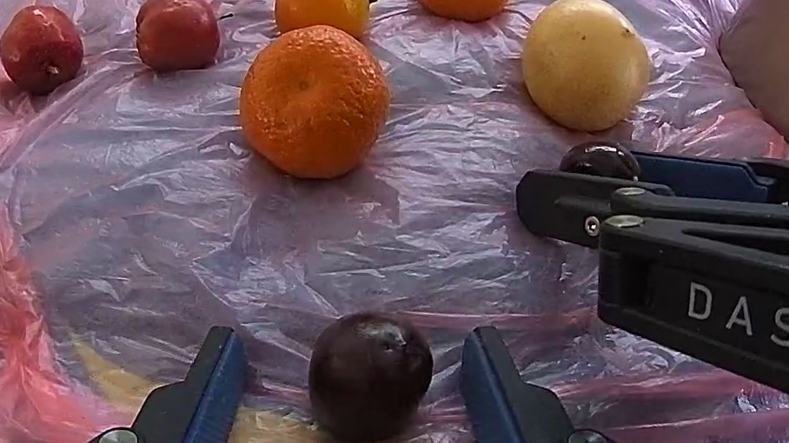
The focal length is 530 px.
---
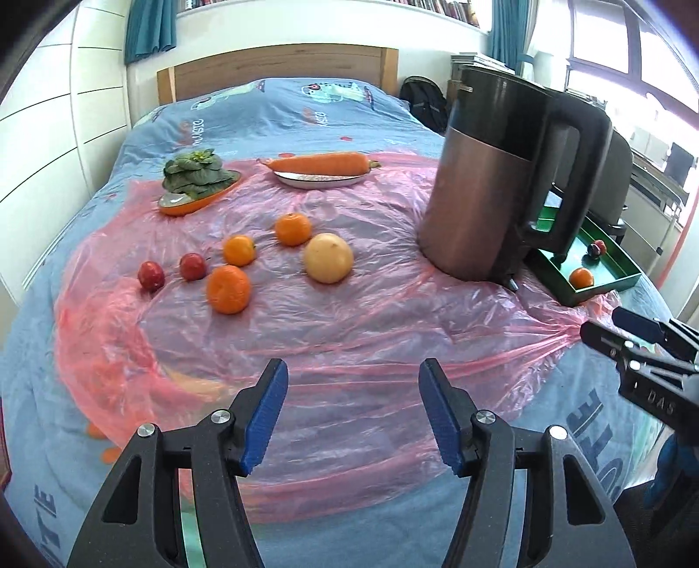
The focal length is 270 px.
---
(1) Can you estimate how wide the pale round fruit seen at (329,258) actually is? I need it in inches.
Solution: 2.1 inches
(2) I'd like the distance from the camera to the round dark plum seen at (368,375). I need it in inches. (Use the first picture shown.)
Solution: 4.1 inches
